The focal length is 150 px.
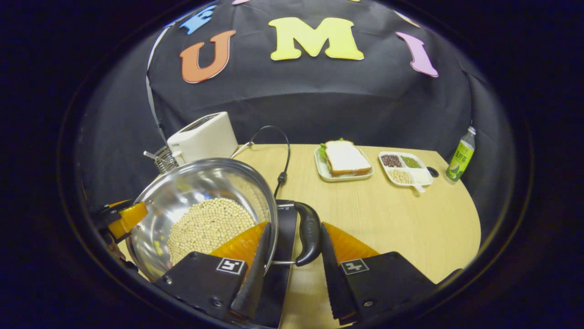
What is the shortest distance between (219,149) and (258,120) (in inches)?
10.58

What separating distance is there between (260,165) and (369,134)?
19.31 inches

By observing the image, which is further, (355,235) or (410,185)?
(410,185)

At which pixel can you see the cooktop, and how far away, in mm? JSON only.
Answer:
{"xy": [284, 237], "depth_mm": 216}

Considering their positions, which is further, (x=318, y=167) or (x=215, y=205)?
(x=318, y=167)

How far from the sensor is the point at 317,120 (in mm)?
582

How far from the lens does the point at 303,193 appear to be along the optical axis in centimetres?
33.4

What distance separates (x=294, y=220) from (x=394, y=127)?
2.061 ft

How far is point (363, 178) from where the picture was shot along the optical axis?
1.142 ft

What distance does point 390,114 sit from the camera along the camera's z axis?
49.7cm

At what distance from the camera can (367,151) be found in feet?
1.48

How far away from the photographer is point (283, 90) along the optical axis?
518mm

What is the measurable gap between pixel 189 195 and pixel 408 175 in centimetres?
53.7

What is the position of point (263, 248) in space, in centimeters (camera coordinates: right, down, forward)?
(-2.4, 7.2, 9.9)

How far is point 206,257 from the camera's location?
0.07 meters

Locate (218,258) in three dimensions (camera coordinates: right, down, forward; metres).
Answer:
(-0.047, 0.065, 0.067)

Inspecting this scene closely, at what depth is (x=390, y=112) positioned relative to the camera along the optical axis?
1.612 feet

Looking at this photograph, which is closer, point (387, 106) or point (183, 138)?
point (183, 138)
